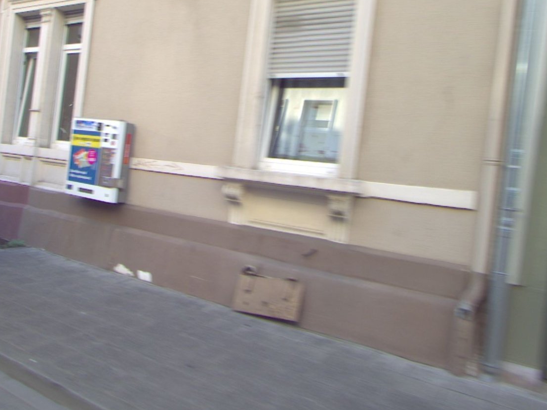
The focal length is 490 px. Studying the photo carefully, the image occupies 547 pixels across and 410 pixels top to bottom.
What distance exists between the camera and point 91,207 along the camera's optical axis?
649 cm

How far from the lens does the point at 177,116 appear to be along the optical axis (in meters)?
5.90

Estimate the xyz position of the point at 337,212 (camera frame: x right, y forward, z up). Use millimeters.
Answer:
(604, 4824, -67)

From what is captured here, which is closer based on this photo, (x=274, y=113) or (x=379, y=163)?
(x=379, y=163)

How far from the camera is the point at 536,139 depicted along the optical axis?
4.19 metres

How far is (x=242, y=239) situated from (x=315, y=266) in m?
0.88

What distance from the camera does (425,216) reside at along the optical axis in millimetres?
4583

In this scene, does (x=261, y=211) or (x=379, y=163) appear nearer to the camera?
(x=379, y=163)

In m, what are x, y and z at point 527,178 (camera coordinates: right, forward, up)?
(2.03, 4.21, 0.21)

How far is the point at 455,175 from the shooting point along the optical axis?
4475 mm

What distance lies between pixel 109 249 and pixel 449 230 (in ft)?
13.2

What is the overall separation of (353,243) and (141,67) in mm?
3535

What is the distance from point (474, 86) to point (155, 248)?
3.78 metres

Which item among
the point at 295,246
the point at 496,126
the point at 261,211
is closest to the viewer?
the point at 496,126

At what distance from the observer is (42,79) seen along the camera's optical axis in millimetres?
7219

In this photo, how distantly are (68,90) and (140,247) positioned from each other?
3.31m

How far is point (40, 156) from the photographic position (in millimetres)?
7228

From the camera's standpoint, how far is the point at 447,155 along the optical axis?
452cm

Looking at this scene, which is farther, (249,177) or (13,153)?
(13,153)

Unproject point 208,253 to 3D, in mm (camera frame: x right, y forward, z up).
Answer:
(-751, 5481, -534)

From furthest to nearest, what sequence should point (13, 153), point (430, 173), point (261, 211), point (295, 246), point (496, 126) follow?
1. point (13, 153)
2. point (261, 211)
3. point (295, 246)
4. point (430, 173)
5. point (496, 126)

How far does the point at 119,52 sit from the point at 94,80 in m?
0.57

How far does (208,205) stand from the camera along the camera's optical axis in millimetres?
5668
